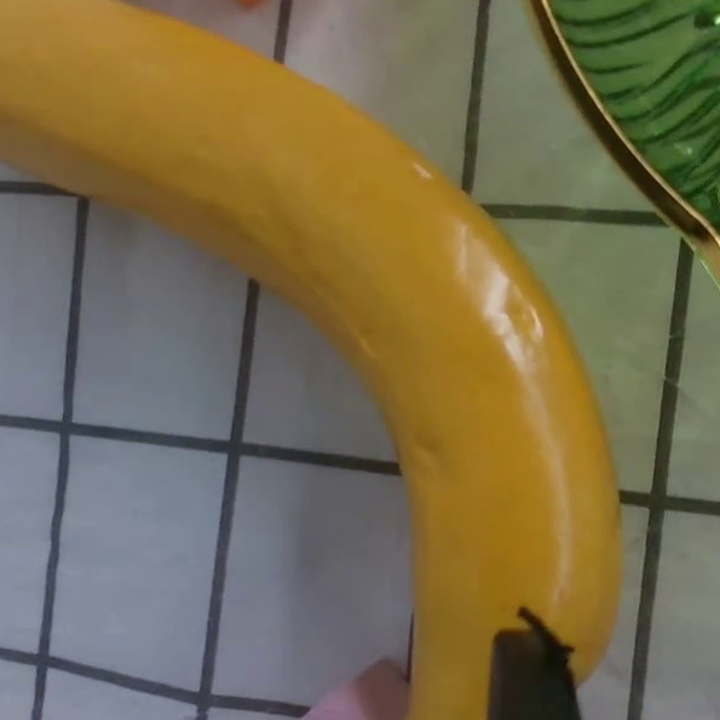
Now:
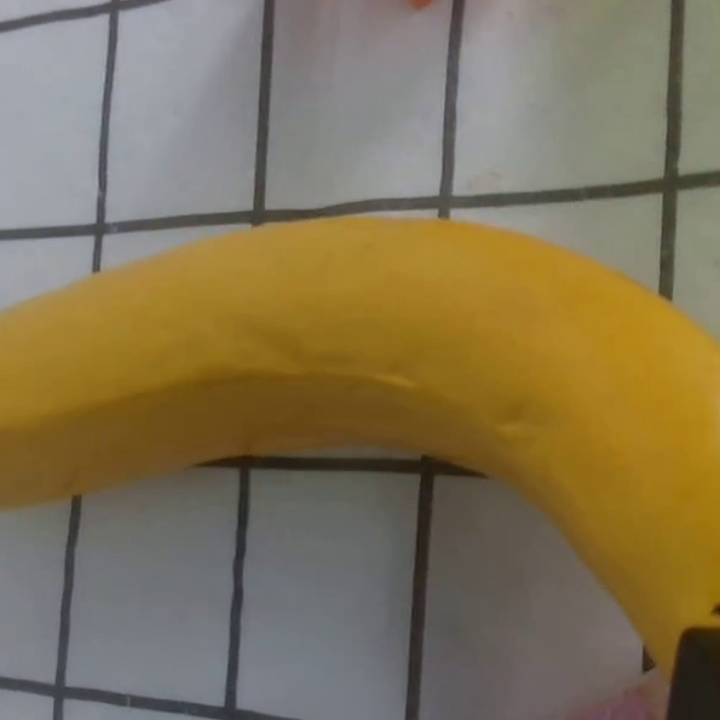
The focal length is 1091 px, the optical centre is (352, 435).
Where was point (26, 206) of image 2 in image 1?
out of view
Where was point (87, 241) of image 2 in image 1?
out of view
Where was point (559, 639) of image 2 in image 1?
[341, 611]
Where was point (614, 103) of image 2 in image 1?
[421, 126]
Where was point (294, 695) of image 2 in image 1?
[104, 648]
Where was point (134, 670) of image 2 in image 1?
out of view
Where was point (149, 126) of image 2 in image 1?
out of view
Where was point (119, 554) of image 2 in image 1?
out of view
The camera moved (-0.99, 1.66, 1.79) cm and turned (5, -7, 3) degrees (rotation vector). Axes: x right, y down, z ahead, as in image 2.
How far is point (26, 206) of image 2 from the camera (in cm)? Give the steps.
Match in image 1: out of view, so can't triangulate
Depth ~ 26.1 cm
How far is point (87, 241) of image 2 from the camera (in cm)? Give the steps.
Match in image 1: out of view, so can't triangulate
Depth ~ 25.0 cm
